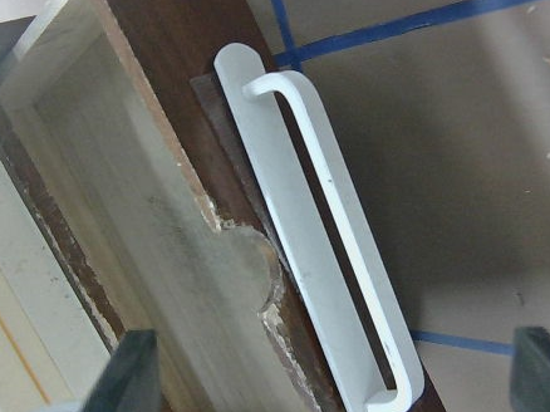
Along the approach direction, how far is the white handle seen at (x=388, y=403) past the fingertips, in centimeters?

about 9.4 cm

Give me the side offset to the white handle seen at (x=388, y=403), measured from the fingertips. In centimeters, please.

3.1 cm to the right

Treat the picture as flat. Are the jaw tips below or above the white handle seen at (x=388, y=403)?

above

